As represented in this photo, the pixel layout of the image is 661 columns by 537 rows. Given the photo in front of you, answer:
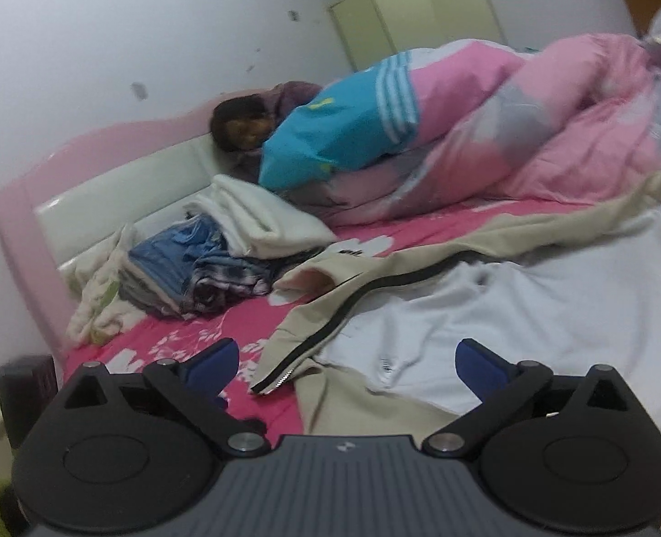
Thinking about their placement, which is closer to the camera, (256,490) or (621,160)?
(256,490)

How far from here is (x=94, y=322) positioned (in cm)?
68.9

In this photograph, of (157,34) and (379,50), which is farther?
(379,50)

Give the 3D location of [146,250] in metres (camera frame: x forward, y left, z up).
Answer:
(0.721, 0.437, 0.041)

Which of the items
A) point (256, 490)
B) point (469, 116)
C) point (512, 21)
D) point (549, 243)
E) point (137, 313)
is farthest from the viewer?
point (512, 21)

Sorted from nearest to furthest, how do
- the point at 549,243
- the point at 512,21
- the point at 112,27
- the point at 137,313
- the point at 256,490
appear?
the point at 256,490, the point at 549,243, the point at 137,313, the point at 112,27, the point at 512,21

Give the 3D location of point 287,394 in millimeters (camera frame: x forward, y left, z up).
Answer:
(347, 47, -136)

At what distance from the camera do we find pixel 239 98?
112.6cm

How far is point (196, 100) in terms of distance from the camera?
4.077 ft

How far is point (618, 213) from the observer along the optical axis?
0.33 metres

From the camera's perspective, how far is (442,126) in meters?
0.62

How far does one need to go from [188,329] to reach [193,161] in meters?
0.79

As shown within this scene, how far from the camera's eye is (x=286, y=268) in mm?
734

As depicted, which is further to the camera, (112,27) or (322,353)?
(112,27)

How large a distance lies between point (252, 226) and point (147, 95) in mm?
937

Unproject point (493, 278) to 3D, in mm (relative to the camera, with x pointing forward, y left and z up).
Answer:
(378, -196, -13)

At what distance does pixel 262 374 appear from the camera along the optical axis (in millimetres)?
366

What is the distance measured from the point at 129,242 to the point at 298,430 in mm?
795

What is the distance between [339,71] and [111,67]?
138.9cm

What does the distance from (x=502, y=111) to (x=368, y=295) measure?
0.47 m

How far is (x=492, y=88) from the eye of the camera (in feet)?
1.94

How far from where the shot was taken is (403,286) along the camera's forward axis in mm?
438

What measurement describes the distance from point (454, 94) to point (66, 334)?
1129 millimetres
